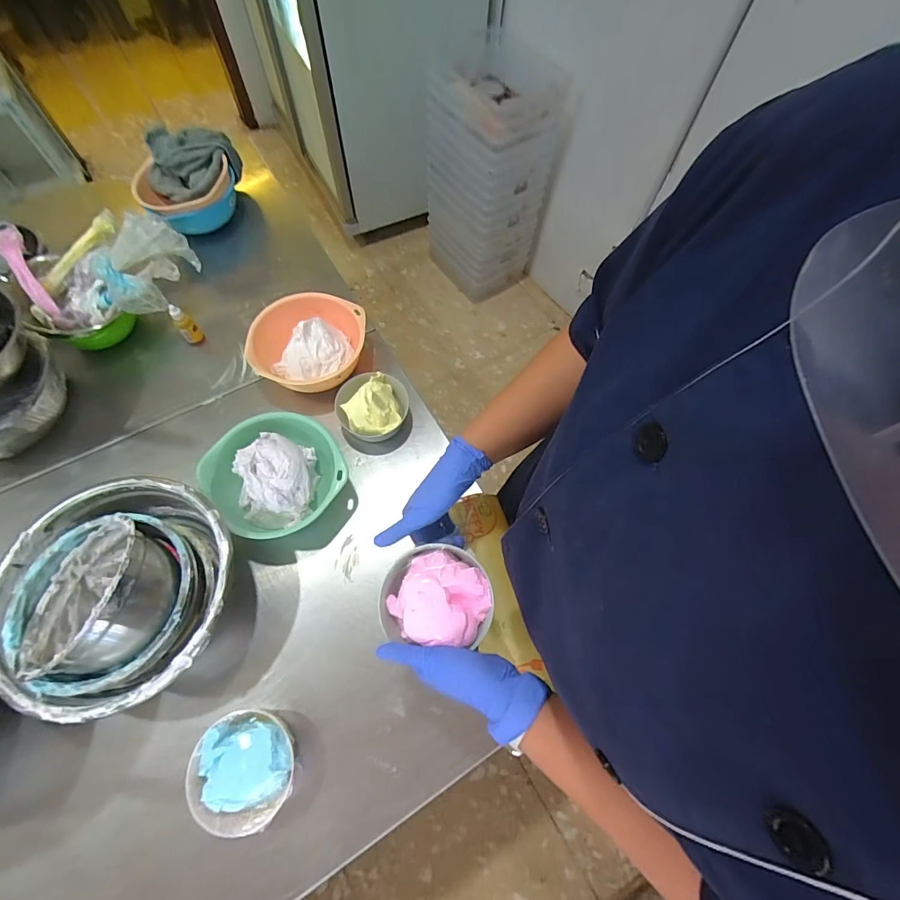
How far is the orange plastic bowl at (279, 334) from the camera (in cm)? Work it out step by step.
Opposite edges: (245, 342), (364, 342)
Physical size: about 20.7 cm
Size in pixels = 364 - 245 = 119 px
Focal length: about 430 px
Distance = focal length * physical size / size in pixels = 430 * 20.7 / 119 = 74.8 cm
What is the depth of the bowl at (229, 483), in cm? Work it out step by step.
Opposite edges: (220, 517), (330, 433)
Physical size: about 20.6 cm
Size in pixels = sqrt((330 - 220)^2 + (517 - 433)^2) = 138 px
Distance = focal length * physical size / size in pixels = 430 * 20.6 / 138 = 64.2 cm
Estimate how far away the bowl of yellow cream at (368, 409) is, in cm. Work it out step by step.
Opposite edges: (334, 407), (409, 407)
Physical size: about 12.4 cm
Size in pixels = 409 - 334 = 75 px
Distance = focal length * physical size / size in pixels = 430 * 12.4 / 75 = 71.1 cm
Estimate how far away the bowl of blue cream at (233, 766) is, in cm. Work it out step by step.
Opposite edges: (240, 710), (240, 838)
Physical size: about 15.2 cm
Size in pixels = 838 - 710 = 128 px
Distance = focal length * physical size / size in pixels = 430 * 15.2 / 128 = 51.1 cm
